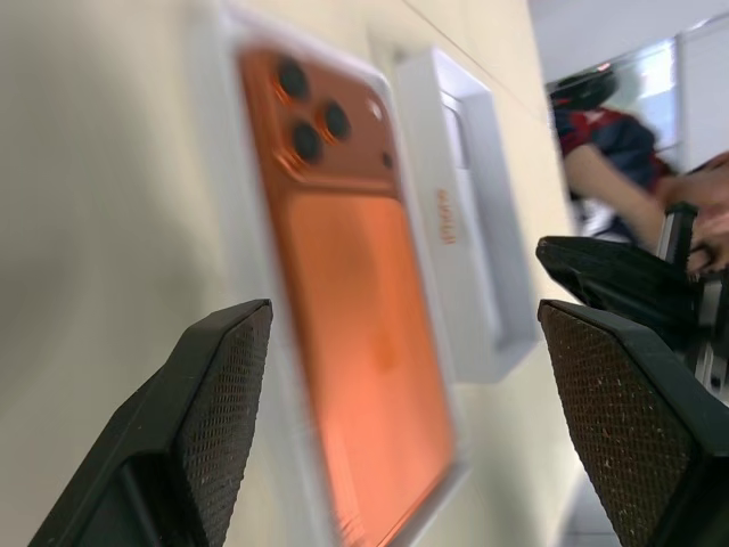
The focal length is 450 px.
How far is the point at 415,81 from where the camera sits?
0.258 m

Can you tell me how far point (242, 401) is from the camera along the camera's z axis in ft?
0.273

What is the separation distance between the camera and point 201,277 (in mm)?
130

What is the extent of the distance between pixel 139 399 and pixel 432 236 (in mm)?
211

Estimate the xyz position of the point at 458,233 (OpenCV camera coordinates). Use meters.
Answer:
(0.053, -0.024, 0.254)

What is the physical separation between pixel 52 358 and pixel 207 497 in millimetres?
55

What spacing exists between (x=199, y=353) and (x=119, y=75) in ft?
0.299

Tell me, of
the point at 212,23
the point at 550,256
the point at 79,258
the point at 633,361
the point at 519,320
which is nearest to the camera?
the point at 633,361

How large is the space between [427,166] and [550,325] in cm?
17.9

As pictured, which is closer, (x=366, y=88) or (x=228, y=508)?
(x=228, y=508)

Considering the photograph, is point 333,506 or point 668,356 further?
point 333,506

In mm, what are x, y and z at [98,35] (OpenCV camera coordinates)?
(-70, -63, 117)

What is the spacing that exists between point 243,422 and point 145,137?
0.085 metres

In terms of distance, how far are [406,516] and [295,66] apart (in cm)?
15.5

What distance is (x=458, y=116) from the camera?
31.9cm

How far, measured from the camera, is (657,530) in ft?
0.207

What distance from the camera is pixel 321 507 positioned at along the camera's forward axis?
0.123 metres

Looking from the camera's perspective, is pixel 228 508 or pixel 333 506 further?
pixel 333 506

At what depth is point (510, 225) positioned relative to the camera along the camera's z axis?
31.8 cm

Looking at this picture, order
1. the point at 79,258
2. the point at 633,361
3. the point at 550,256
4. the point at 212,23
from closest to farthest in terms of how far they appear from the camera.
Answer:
the point at 633,361, the point at 79,258, the point at 212,23, the point at 550,256

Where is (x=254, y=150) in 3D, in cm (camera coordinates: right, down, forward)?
(-3.1, -3.6, 12.8)

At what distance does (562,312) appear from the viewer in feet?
0.301

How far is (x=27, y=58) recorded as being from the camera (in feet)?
0.336
